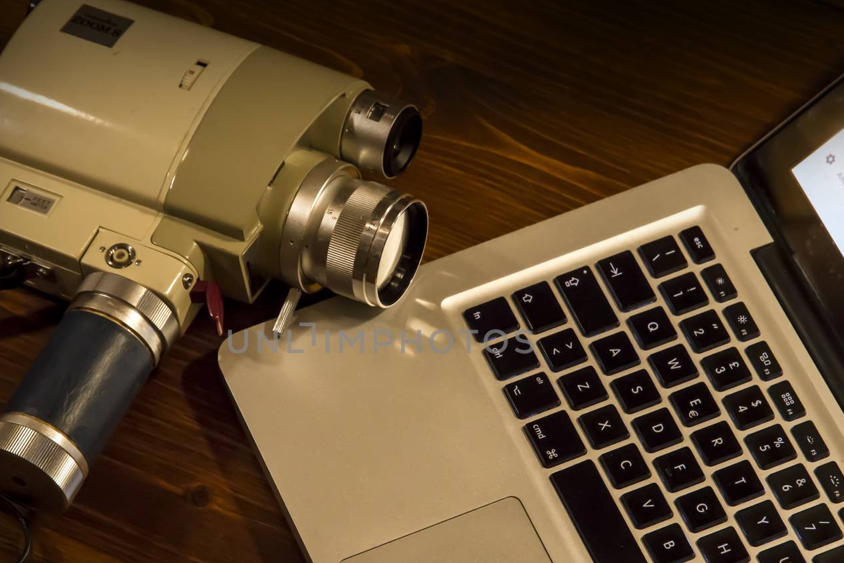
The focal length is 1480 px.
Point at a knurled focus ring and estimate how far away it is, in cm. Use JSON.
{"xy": [351, 238], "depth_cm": 58.9}
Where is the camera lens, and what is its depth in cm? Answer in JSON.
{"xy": [353, 235], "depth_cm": 58.9}
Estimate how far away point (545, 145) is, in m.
0.69
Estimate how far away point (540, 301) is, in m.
0.62
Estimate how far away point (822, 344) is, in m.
0.62
